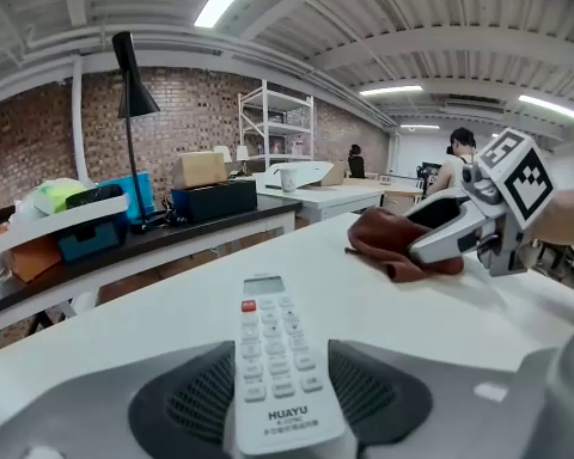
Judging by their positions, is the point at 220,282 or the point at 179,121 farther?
the point at 179,121

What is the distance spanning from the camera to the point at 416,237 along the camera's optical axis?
19.7 centimetres

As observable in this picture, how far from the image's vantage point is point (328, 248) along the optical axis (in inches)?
10.46

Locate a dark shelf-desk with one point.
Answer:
(102, 264)

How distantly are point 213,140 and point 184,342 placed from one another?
111.19 inches

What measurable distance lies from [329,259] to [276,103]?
2.985 m

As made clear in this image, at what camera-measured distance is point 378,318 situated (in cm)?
13.3

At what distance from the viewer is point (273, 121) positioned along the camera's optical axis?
9.647ft

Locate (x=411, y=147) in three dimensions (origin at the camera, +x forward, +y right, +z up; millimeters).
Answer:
(5518, 4332, 2947)

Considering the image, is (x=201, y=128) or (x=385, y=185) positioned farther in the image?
(x=201, y=128)

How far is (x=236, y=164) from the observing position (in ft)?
8.811

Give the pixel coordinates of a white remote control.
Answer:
(275, 359)

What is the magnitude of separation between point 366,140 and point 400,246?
623.0 centimetres

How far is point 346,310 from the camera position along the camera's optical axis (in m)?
0.145

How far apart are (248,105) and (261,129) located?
0.564 meters

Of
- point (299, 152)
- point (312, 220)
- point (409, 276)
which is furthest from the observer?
point (299, 152)

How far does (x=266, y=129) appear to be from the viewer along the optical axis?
2.193 metres

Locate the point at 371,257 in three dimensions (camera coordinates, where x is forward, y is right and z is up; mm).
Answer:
(234, 115, -36)

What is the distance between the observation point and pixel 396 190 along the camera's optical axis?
3.691 ft
